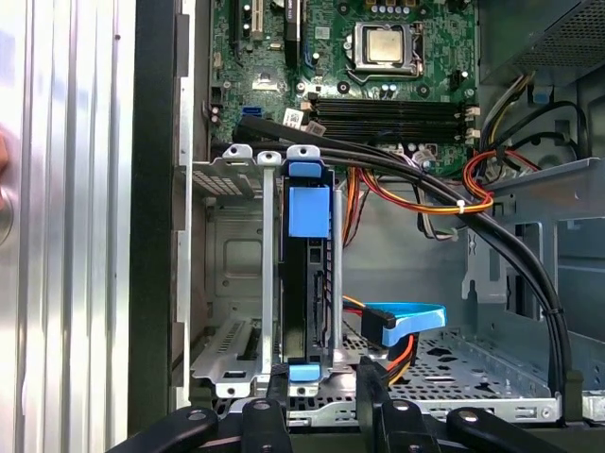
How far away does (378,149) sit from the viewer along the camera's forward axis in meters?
0.284

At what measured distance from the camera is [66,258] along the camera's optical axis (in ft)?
1.116

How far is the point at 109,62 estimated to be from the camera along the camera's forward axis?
34.6cm

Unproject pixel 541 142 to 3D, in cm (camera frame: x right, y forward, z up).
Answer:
(23.2, 35.9, 8.6)

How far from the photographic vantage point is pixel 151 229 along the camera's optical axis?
0.569ft

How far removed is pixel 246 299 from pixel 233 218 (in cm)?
7.6

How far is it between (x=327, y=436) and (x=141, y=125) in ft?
0.561

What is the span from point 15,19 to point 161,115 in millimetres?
294

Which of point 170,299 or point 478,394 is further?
point 478,394

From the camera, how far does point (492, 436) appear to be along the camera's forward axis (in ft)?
0.309

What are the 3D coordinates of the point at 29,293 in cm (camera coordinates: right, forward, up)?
(-25.0, 33.8, -5.7)

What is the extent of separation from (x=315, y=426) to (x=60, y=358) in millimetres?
278

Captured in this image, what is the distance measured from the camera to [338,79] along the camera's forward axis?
342 mm

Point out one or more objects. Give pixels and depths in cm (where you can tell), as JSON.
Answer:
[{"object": "disk", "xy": [309, 283], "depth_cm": 19.7}, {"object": "bundled black cables", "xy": [509, 255]}]

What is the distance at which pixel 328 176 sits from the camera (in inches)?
8.09

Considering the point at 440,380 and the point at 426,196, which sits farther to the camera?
the point at 426,196

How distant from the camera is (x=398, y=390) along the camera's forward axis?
0.732 ft

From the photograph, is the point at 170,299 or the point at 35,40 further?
the point at 35,40
